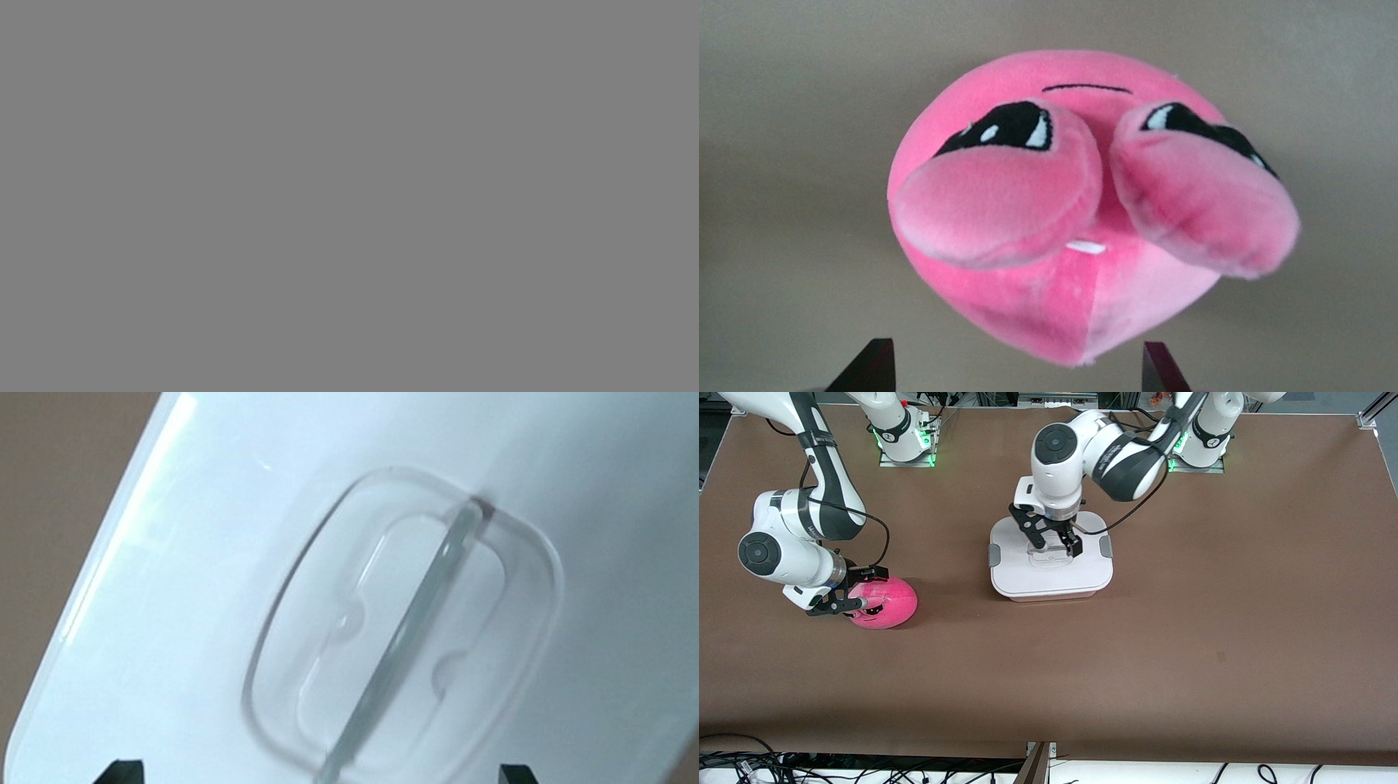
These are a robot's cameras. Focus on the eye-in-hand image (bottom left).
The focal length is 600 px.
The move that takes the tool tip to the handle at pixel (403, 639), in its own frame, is 3 centimetres to the right, 2 centimetres up and 7 centimetres forward.
